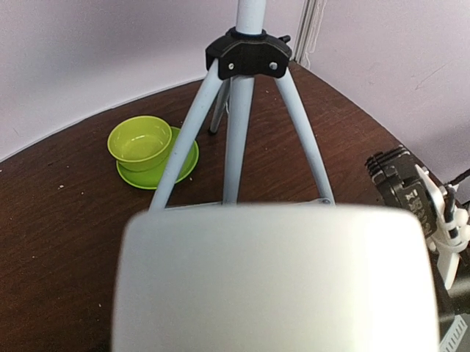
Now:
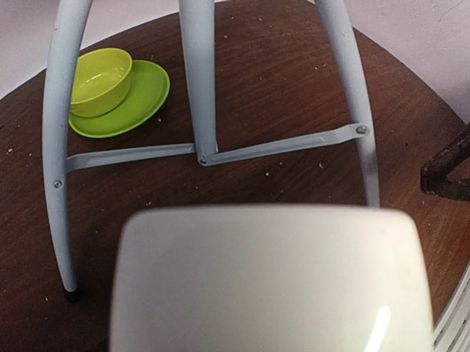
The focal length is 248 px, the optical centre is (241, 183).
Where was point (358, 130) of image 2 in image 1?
[323, 202]
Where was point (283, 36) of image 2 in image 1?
[285, 109]
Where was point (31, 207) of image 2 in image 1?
[86, 236]
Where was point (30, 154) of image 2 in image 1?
[82, 193]
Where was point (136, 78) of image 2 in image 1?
[171, 142]
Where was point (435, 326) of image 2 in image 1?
hidden
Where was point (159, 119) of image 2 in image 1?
[191, 178]
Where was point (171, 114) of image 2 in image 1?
[199, 174]
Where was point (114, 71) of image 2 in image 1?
[155, 135]
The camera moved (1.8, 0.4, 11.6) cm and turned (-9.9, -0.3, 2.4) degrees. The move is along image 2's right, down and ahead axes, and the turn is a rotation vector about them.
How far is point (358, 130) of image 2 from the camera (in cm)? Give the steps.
Same point in image 1: (323, 202)
Lens distortion: too large to triangulate
Depth by eye ≈ 13.9 cm
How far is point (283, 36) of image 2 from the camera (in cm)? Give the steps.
Same point in image 1: (285, 109)
Lens distortion: too large to triangulate
Depth by eye ≈ 41.3 cm
